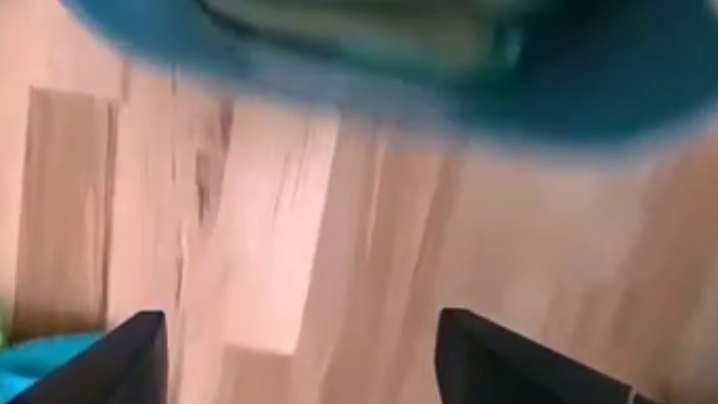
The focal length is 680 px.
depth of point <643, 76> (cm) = 20.3
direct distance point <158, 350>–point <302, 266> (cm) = 21.1
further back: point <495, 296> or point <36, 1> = point <495, 296>
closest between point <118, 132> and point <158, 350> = point <158, 350>
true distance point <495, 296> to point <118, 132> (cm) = 18.0
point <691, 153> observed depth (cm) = 30.6
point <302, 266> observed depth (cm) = 30.1
